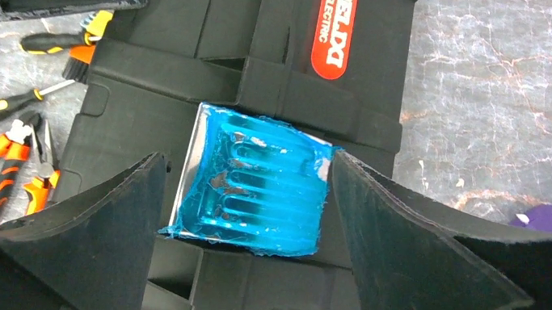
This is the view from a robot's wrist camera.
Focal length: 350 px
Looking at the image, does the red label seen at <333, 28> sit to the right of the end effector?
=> Yes
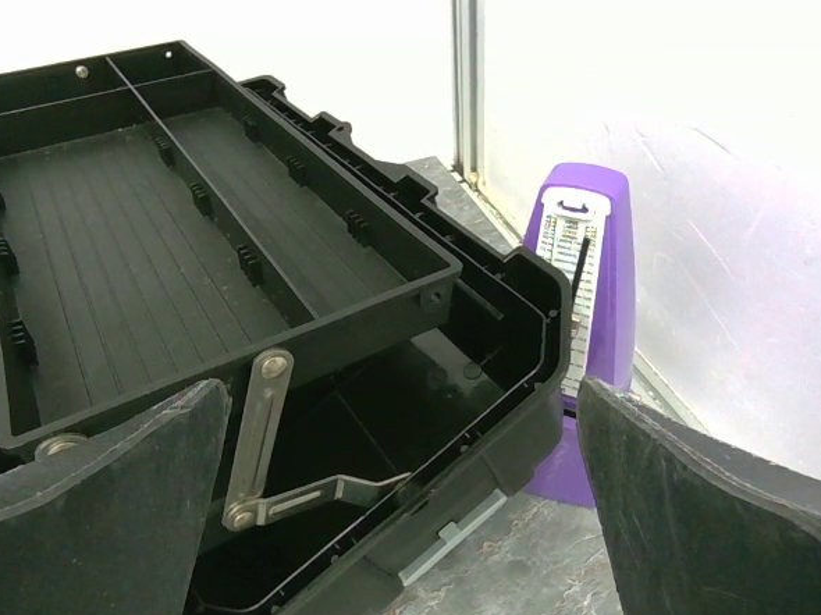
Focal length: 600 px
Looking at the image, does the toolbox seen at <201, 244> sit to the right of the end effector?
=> No
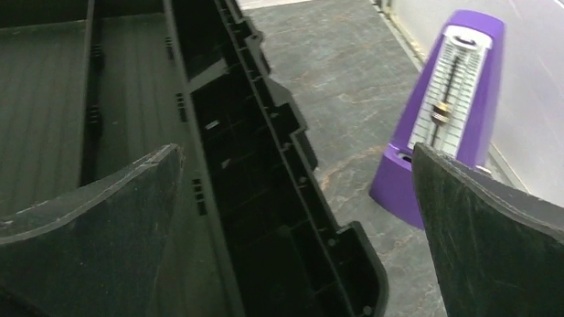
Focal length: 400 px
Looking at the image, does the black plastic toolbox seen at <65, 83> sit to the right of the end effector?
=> No
